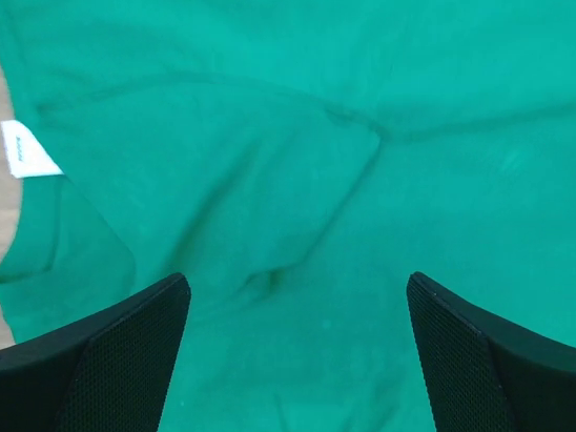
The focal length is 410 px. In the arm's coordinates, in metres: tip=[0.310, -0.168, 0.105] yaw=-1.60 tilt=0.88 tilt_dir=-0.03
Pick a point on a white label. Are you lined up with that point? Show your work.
White label: pixel (28, 159)
Spot straight below the gripper: (303, 257)
Gap right in the picture ~ -0.158 m
Gap up in the picture ~ 0.058 m
Picture right, in the arm's axes = (cos(yaw), sin(yaw)) = (cos(-1.60), sin(-1.60)) = (-0.029, -1.000)
Picture up, in the arm's axes = (-sin(yaw), cos(yaw)) = (1.000, -0.029)
Move = gap right * picture right + gap up * picture up = -0.158 * (-0.029, -1.000) + 0.058 * (1.000, -0.029) = (0.063, 0.156) m
New position = tip + move = (0.310, -0.168) + (0.063, 0.156) = (0.373, -0.012) m
Distance to move = sqrt(0.063**2 + 0.156**2) = 0.168 m
Lined up (within 0.02 m)? 0.168 >= 0.02, so no
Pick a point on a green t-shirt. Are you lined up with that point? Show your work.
Green t-shirt: pixel (296, 142)
Spot straight below the gripper: (303, 257)
Gap right in the picture ~ -0.004 m
Gap up in the picture ~ 0.069 m
Picture right, in the arm's axes = (cos(yaw), sin(yaw)) = (cos(-1.60), sin(-1.60)) = (-0.029, -1.000)
Picture up, in the arm's axes = (-sin(yaw), cos(yaw)) = (1.000, -0.029)
Move = gap right * picture right + gap up * picture up = -0.004 * (-0.029, -1.000) + 0.069 * (1.000, -0.029) = (0.069, 0.002) m
New position = tip + move = (0.310, -0.168) + (0.069, 0.002) = (0.379, -0.166) m
Distance to move = sqrt(0.069**2 + 0.002**2) = 0.069 m
Lined up (within 0.02 m)? 0.069 >= 0.02, so no
